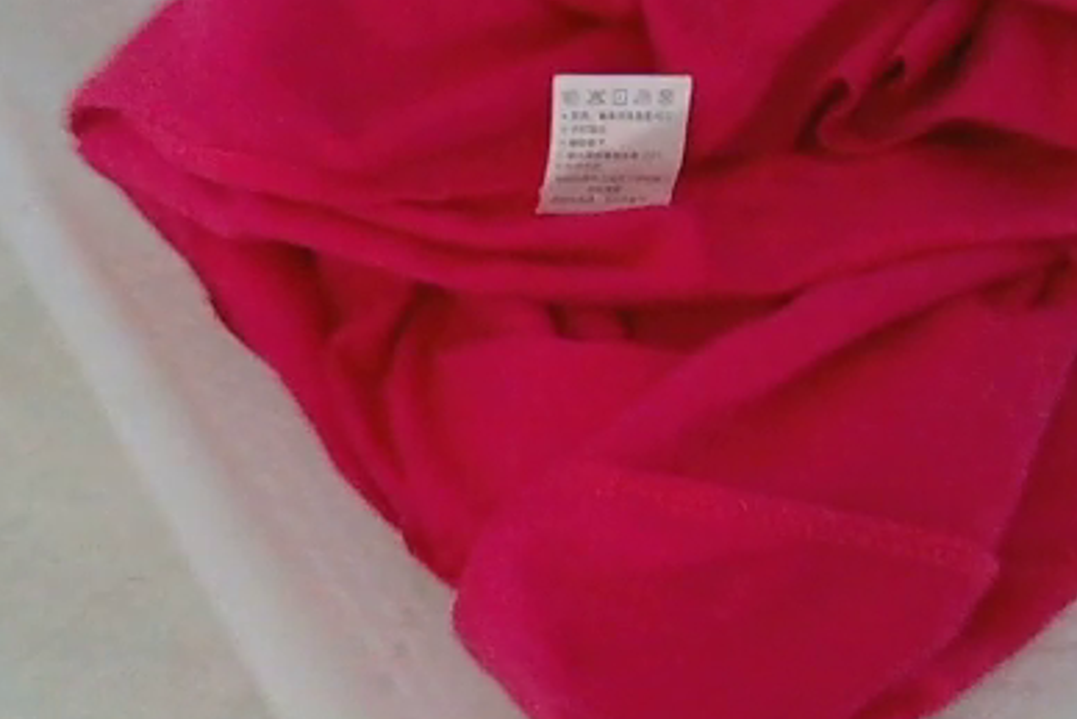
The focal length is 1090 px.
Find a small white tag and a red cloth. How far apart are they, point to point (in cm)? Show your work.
Small white tag: at (617, 123), depth ≈ 21.6 cm
Red cloth: at (759, 456), depth ≈ 19.7 cm
Difference in the image plane ≈ 7.0 cm
Depth difference = 21.6 - 19.7 = 1.9 cm
Distance = sqrt(difference in the image plane^2 + depth difference^2) = sqrt(7.0^2 + 1.9^2) = 7.3 cm
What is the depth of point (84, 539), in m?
0.34
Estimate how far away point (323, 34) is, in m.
0.22
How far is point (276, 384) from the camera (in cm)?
25.2
